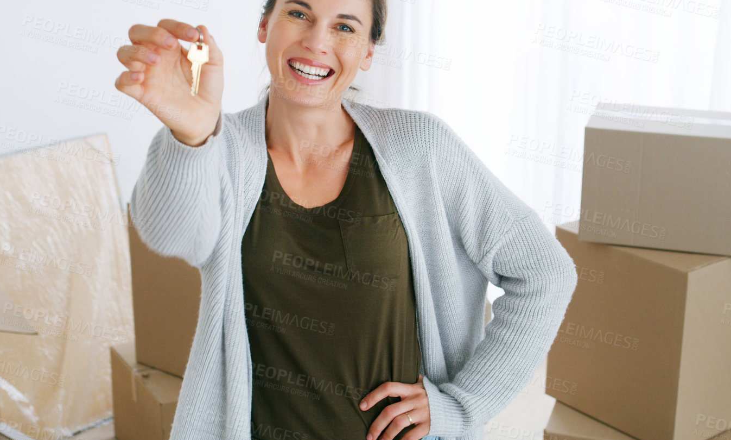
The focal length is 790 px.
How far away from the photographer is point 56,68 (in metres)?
2.51

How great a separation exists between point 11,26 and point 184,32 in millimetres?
1699

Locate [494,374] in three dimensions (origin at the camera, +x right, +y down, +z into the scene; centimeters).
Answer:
(21, 25, 130)

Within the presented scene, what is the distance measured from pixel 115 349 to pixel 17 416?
35 centimetres

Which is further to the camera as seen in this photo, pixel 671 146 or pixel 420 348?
pixel 671 146

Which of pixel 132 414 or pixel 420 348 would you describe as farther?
pixel 132 414

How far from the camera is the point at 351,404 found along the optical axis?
3.88ft

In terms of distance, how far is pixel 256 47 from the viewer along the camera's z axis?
9.86 ft

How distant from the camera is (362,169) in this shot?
1211mm

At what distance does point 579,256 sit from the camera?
1.90 m

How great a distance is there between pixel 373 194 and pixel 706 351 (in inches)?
40.3

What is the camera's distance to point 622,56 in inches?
110

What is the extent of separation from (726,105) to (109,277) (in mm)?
2121

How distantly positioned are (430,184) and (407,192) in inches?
1.4

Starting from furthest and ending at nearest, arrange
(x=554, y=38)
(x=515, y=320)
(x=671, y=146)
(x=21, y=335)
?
(x=554, y=38), (x=21, y=335), (x=671, y=146), (x=515, y=320)

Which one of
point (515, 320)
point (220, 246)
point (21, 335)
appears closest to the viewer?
point (220, 246)

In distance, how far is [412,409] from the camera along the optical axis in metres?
1.21

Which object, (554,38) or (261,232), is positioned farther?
(554,38)

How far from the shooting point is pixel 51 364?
2.46 metres

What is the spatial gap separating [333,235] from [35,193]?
1666 millimetres

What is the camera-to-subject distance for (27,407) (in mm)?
2370

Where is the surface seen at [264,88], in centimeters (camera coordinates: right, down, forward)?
(-18, -24, 140)

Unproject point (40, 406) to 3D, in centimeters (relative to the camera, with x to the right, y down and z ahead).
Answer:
(-101, 58, 241)
